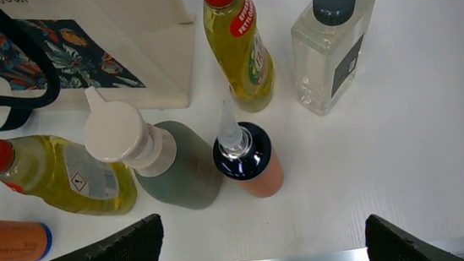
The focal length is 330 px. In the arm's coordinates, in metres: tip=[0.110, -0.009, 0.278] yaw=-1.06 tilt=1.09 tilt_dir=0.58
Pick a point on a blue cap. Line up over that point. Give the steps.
Blue cap: pixel (333, 4)
Going straight down, the gripper lands at: (293, 235)
Offset right in the image ≈ 0.043 m
Offset up in the image ≈ 0.180 m
Image right, in the arm's axes = (cos(yaw), sin(yaw)) = (cos(-1.06), sin(-1.06)) = (0.489, -0.872)
Image up, in the arm's axes = (-sin(yaw), cos(yaw)) = (0.872, 0.489)
Move = offset right × image right + offset up × image up = 0.043 × (0.489, -0.872) + 0.180 × (0.872, 0.489) = (0.178, 0.051) m
Target = tip + move = (0.110, -0.009) + (0.178, 0.051) = (0.288, 0.042) m
Length of the move = √(0.178² + 0.051²) = 0.185 m
Lined up before the move (within 0.02 m)? 0.185 ≥ 0.02, so no
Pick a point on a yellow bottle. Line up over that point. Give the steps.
Yellow bottle: pixel (47, 167)
Going straight down, the gripper lands at: (293, 235)
Offset right in the image ≈ -0.222 m
Offset up in the image ≈ 0.057 m
Image right, in the arm's axes = (cos(yaw), sin(yaw)) = (cos(-1.06), sin(-1.06)) = (0.489, -0.872)
Image up, in the arm's axes = (-sin(yaw), cos(yaw)) = (0.872, 0.489)
Move = offset right × image right + offset up × image up = -0.222 × (0.489, -0.872) + 0.057 × (0.872, 0.489) = (-0.059, 0.221) m
Target = tip + move = (0.110, -0.009) + (-0.059, 0.221) = (0.051, 0.212) m
Length of the move = √((-0.059)² + 0.221²) = 0.229 m
Lined up before the move (within 0.02 m)? 0.229 ≥ 0.02, so no
